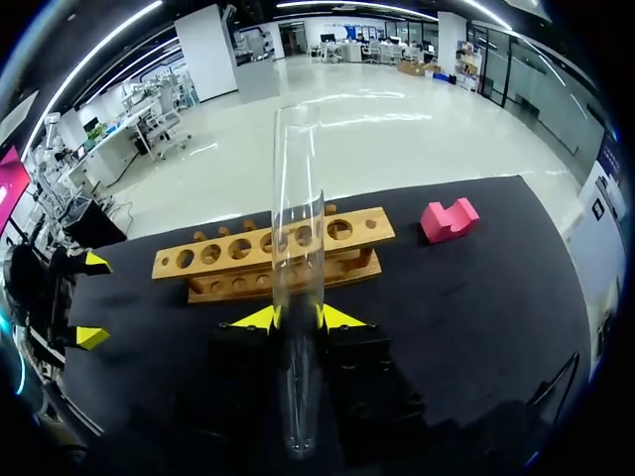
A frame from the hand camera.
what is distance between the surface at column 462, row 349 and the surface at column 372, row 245 0.17 metres
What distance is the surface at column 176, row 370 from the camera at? 0.18 metres
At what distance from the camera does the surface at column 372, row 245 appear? 0.17 metres
